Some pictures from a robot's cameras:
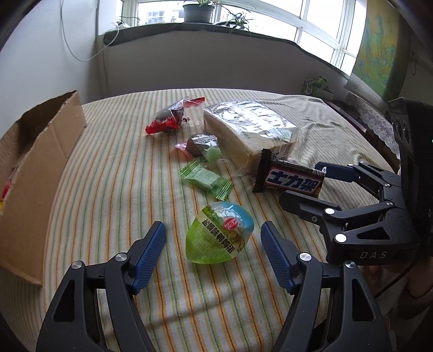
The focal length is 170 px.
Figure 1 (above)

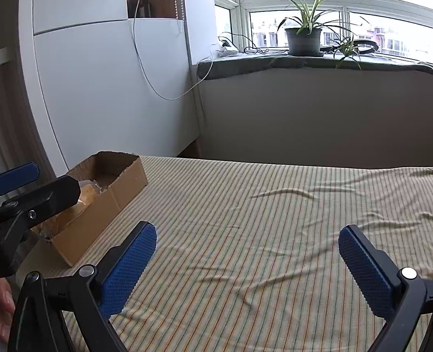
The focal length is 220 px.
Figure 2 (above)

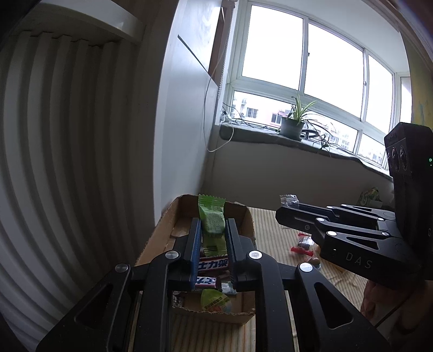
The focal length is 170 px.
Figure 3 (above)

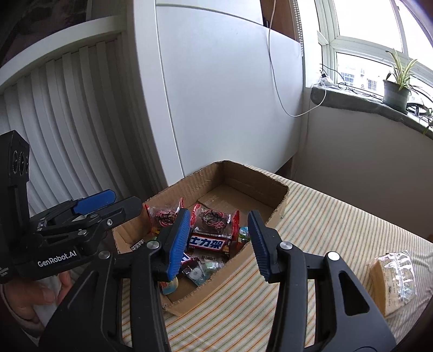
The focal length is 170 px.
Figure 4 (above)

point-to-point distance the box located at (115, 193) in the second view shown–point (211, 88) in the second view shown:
62.4 centimetres
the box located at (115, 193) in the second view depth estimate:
36.8 centimetres
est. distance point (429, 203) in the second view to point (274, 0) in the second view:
147.0 centimetres
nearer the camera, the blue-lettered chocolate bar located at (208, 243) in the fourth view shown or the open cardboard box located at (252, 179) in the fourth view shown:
the blue-lettered chocolate bar
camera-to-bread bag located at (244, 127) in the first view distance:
16.3 centimetres
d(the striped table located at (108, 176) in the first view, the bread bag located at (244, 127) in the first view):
14.6 centimetres
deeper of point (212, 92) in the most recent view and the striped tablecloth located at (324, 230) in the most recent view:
point (212, 92) in the most recent view
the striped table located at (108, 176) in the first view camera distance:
14.3 centimetres
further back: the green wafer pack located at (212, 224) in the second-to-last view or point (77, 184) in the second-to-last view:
point (77, 184) in the second-to-last view
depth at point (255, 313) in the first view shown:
8.3 centimetres
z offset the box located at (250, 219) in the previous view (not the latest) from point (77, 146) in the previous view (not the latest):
13.1 centimetres
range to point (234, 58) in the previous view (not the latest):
124.3 centimetres
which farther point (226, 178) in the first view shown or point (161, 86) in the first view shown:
point (161, 86) in the first view shown
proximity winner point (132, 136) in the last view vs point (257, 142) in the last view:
point (132, 136) in the last view
